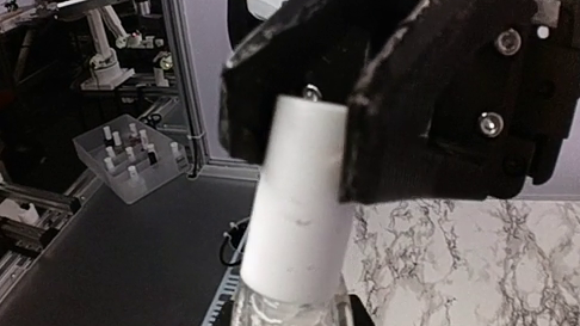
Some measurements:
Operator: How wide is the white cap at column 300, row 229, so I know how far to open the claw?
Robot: 15 millimetres
